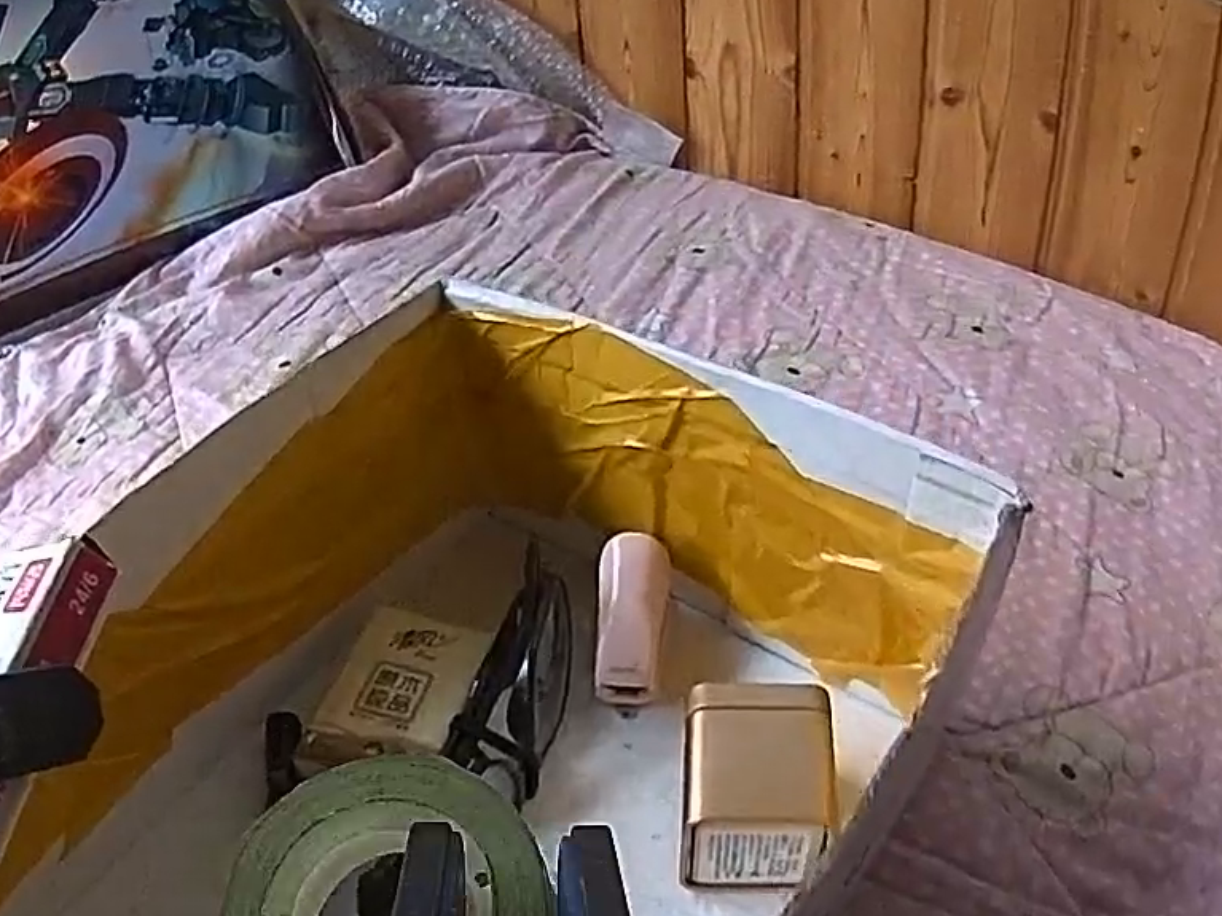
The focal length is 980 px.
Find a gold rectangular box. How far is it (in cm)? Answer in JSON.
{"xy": [757, 787], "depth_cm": 28.1}
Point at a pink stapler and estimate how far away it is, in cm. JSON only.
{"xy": [630, 620], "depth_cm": 34.5}
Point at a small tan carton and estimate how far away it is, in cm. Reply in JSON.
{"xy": [387, 692], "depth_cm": 34.4}
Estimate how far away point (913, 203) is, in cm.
57.9
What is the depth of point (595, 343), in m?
0.33
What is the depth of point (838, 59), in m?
0.54
